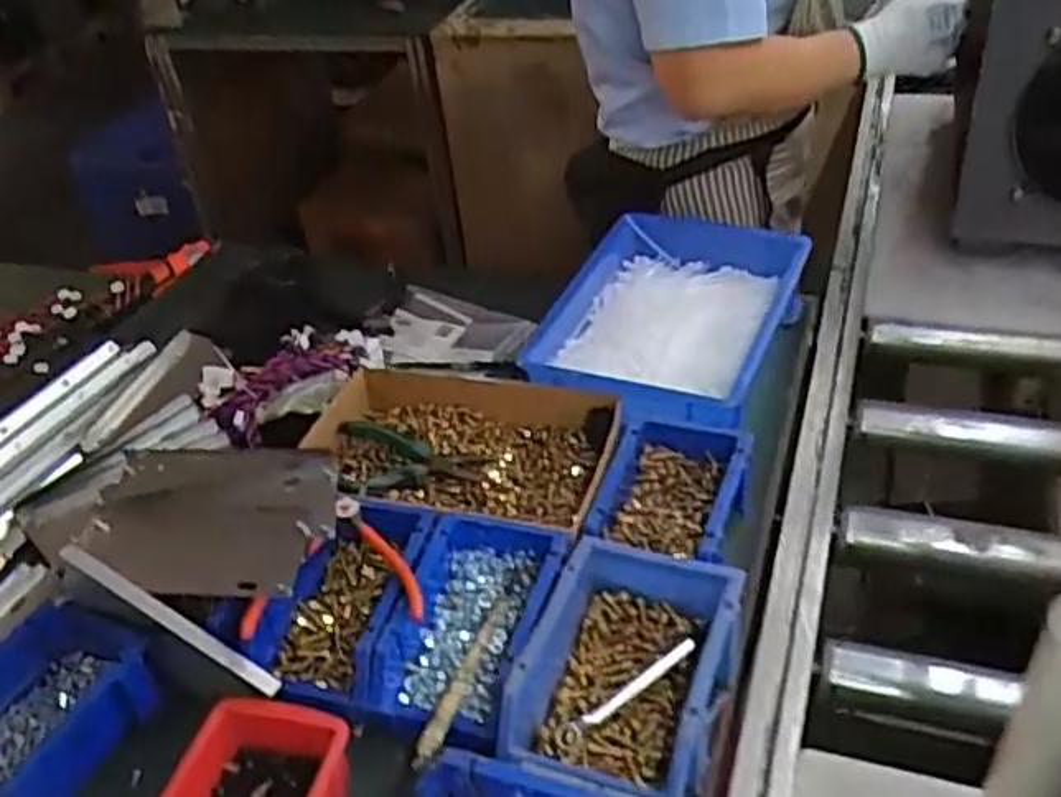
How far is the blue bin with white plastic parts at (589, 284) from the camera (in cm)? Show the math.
Edges: (558, 298), (771, 371)
Real span ≈ 22.4 cm
Span in the image = √((771 − 558)² + (371 − 298)²) = 225 px
Focal length ≈ 980 px
Distance = focal length × real span / span in the image = 980 × 22.4 / 225 = 97.6 cm
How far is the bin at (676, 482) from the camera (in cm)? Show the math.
Edges: (608, 471), (740, 503)
Real span ≈ 10.9 cm
Span in the image = √((740 − 608)² + (503 − 471)²) = 136 px
Distance = focal length × real span / span in the image = 980 × 10.9 / 136 = 78.5 cm
